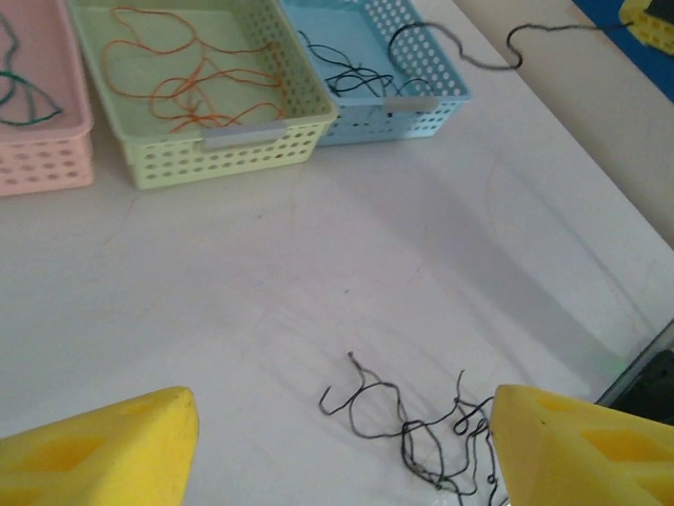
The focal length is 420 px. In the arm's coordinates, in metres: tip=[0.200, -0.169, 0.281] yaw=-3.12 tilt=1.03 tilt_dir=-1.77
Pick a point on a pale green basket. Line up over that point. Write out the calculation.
Pale green basket: at (162, 158)
Spot straight below the gripper: (225, 474)
Gap right in the image ≈ -0.091 m
Gap up in the image ≈ 0.243 m
Image right, in the arm's axes = (cos(yaw), sin(yaw)) = (cos(-3.12), sin(-3.12)) = (-1.000, -0.022)
Image up, in the arm's axes = (-sin(yaw), cos(yaw)) = (0.022, -1.000)
Move = gap right × image right + gap up × image up = -0.091 × (-1.000, -0.022) + 0.243 × (0.022, -1.000) = (0.096, -0.241) m
Goal = tip + move = (0.200, -0.169) + (0.096, -0.241) = (0.296, -0.410) m
Length of the move = √(0.096² + (-0.241)²) = 0.259 m
Already lined up (within 0.02 m)? 0.259 ≥ 0.02, so no
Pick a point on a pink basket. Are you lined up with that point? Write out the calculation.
Pink basket: at (45, 155)
Spot straight below the gripper: (225, 474)
Gap right in the image ≈ -0.172 m
Gap up in the image ≈ 0.216 m
Image right, in the arm's axes = (cos(yaw), sin(yaw)) = (cos(-3.12), sin(-3.12)) = (-1.000, -0.022)
Image up, in the arm's axes = (-sin(yaw), cos(yaw)) = (0.022, -1.000)
Move = gap right × image right + gap up × image up = -0.172 × (-1.000, -0.022) + 0.216 × (0.022, -1.000) = (0.177, -0.212) m
Goal = tip + move = (0.200, -0.169) + (0.177, -0.212) = (0.377, -0.381) m
Length of the move = √(0.177² + (-0.212)²) = 0.276 m
Lined up (within 0.02 m)? 0.276 ≥ 0.02, so no
